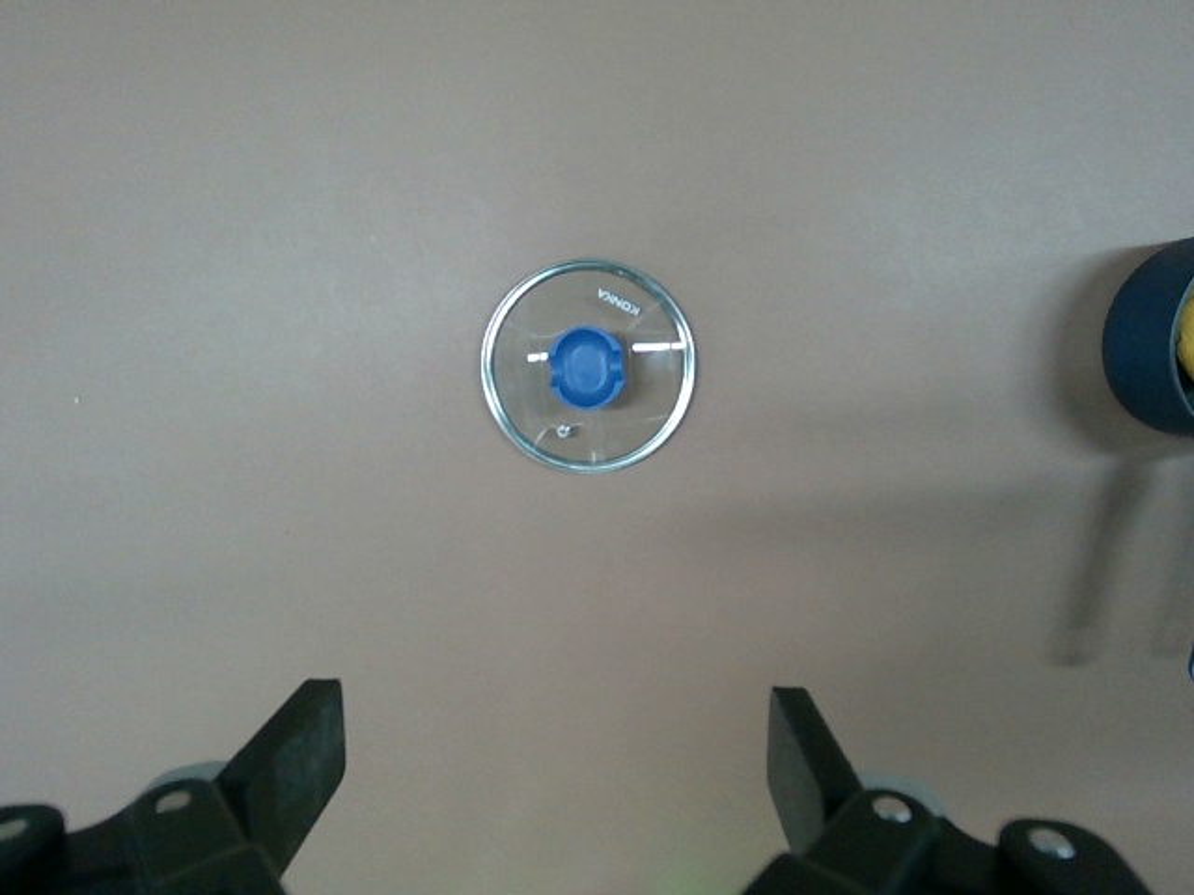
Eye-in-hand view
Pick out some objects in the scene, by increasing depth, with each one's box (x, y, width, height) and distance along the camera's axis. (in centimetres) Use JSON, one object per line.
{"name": "dark blue cup", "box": [1103, 239, 91, 195], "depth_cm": 53.2}
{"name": "round glass lid", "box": [481, 259, 215, 213], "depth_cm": 53.7}

